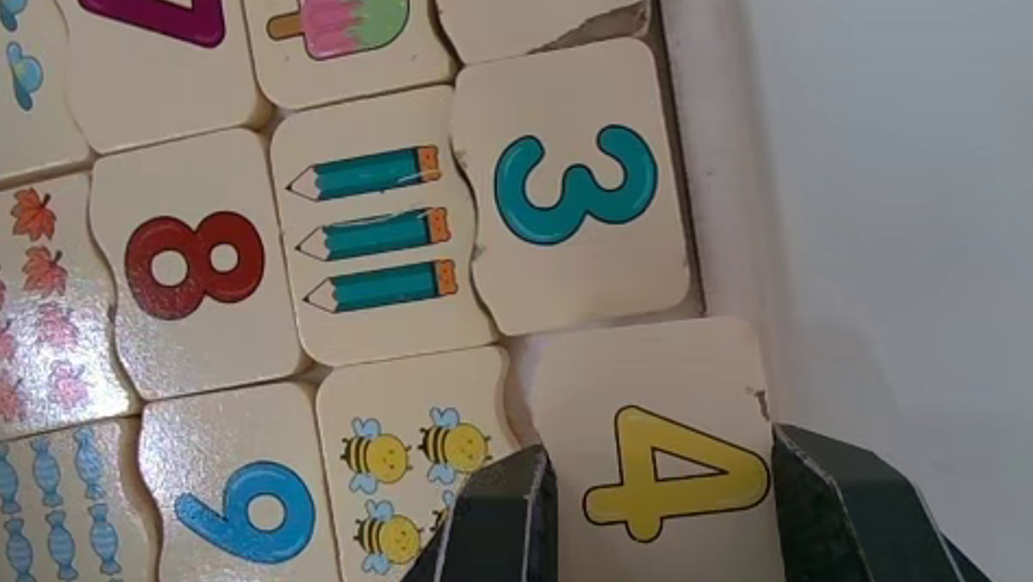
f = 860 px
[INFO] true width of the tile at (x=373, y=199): 2.7 cm
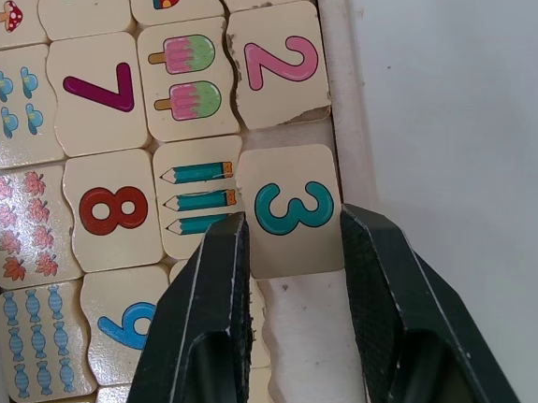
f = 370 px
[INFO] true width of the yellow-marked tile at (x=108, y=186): 2.6 cm
